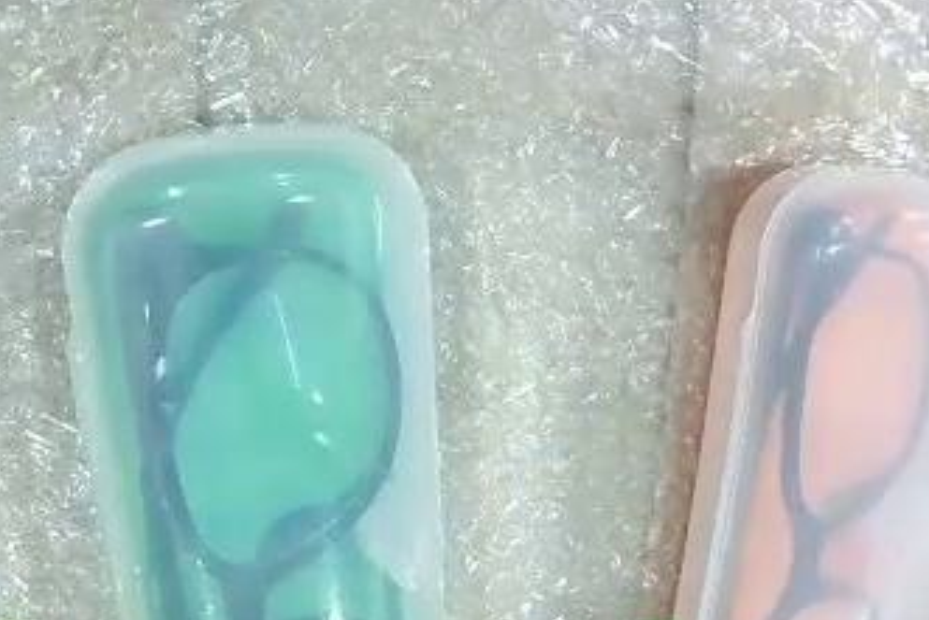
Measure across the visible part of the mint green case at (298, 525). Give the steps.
Actual span ≈ 6.3 cm
Opposite edges: (108, 535), (436, 518)
Span in pixels = √((436 - 108)² + (535 - 518)²) = 328 px
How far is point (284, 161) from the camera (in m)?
0.168
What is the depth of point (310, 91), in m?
0.172
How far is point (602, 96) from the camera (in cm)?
18.0
